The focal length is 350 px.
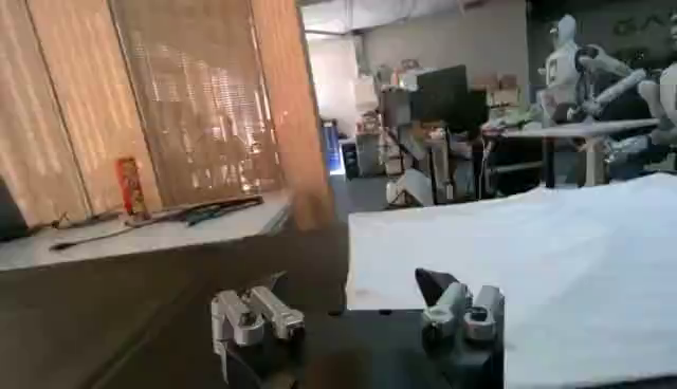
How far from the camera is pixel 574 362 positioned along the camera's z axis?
0.227 m

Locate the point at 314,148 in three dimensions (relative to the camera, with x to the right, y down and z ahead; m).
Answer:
(-0.076, -0.157, 1.100)

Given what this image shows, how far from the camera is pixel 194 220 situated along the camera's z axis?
3.128 ft

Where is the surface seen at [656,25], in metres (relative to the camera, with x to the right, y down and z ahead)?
(6.105, -3.321, 6.707)

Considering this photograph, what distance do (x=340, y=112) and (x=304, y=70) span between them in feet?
20.356

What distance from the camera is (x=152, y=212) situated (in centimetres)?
139.9

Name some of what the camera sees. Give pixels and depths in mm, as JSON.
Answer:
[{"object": "white shirt", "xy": [530, 265], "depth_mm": 373}]

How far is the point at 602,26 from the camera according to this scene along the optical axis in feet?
22.476

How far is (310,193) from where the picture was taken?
1212mm

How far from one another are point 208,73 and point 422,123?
146.2 centimetres

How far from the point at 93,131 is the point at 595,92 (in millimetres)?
3108

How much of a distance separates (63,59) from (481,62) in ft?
23.374

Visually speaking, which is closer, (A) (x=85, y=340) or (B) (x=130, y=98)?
(A) (x=85, y=340)

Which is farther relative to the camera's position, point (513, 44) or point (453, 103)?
point (513, 44)

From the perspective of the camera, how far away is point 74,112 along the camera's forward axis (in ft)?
4.551

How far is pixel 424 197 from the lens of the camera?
3.300 meters

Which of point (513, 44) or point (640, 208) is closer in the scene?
point (640, 208)

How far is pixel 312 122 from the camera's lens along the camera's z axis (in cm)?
106.0
